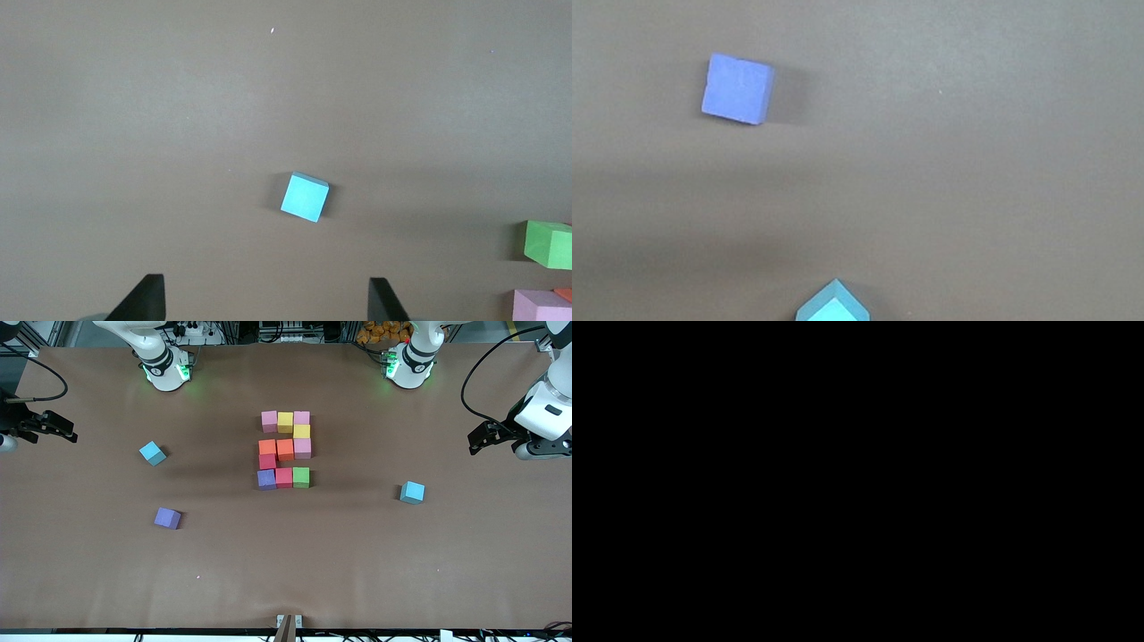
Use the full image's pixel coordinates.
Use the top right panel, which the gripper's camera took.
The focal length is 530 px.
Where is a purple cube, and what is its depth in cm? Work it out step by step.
Location: (739, 89)
Opposite edges: (705, 83), (770, 96)
Size in pixels = sqrt((770 - 705)**2 + (96 - 83)**2) = 66 px
True size ~ 6.4 cm
Depth = focal length * true size / size in pixels = 530 * 6.4 / 66 = 51.4 cm
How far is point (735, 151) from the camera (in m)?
0.59
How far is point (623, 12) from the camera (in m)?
0.57
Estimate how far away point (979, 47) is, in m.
0.57
